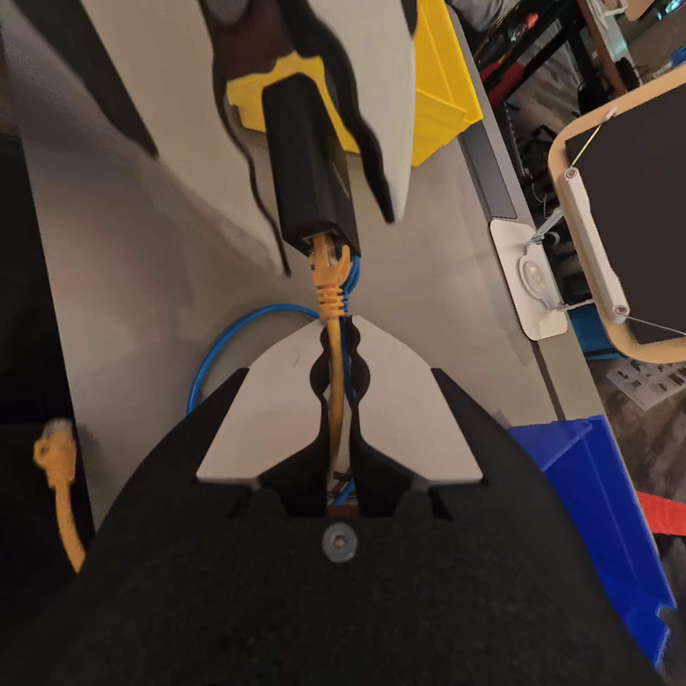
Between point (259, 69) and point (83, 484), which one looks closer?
point (259, 69)

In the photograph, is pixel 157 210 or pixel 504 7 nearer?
pixel 157 210

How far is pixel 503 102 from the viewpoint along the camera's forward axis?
2.321m

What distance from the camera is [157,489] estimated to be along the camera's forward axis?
6.0 cm

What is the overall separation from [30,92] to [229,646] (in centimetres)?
36.3

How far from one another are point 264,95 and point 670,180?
19.54 inches

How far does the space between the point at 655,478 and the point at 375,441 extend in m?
3.310

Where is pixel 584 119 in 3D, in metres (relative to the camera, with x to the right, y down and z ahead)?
(0.324, -0.300, 0.386)

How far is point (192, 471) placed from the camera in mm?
64

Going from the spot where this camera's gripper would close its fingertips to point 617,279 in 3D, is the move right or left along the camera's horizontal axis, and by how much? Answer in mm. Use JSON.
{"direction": "right", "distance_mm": 348}

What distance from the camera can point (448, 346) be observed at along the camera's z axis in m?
0.384

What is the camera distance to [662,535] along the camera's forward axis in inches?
77.96

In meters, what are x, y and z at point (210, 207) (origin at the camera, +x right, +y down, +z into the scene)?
(-0.043, -0.045, 0.095)

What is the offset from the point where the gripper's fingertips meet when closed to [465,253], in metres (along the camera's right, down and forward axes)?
(0.193, -0.131, 0.311)

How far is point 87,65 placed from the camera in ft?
0.236

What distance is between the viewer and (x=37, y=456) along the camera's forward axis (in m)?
0.162

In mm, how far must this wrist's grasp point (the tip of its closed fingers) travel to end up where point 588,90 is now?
2758

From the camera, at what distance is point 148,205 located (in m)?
0.239

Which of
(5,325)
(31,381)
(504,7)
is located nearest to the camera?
(5,325)

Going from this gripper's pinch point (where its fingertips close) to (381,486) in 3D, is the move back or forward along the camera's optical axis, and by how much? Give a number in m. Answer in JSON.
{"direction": "back", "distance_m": 0.072}

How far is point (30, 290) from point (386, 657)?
41.4 cm

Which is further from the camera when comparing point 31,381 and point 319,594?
point 31,381

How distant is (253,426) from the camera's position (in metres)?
0.074

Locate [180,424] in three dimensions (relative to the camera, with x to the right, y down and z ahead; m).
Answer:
(-0.042, 0.021, 0.075)

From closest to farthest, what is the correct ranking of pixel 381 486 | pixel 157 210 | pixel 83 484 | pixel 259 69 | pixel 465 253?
pixel 381 486
pixel 259 69
pixel 83 484
pixel 157 210
pixel 465 253

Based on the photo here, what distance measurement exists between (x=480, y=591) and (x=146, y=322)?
0.251 meters

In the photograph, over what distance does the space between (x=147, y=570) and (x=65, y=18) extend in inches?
4.68
